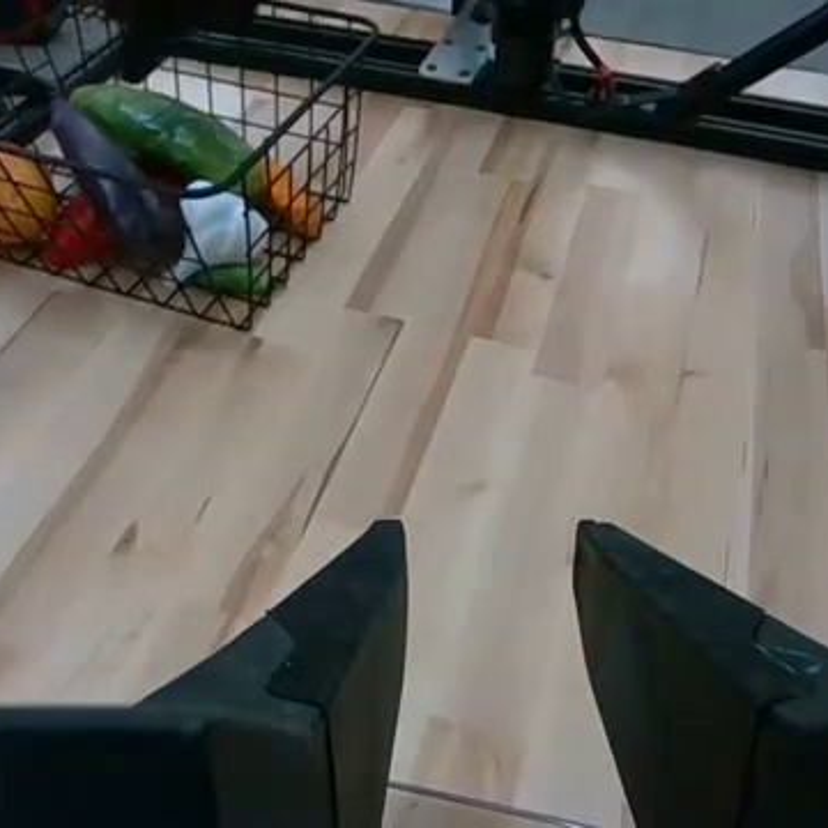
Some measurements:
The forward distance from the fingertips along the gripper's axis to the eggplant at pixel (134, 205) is 15.7 in.
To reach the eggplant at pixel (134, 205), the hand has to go left.
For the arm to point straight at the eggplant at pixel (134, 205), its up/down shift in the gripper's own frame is 0.9 in up.
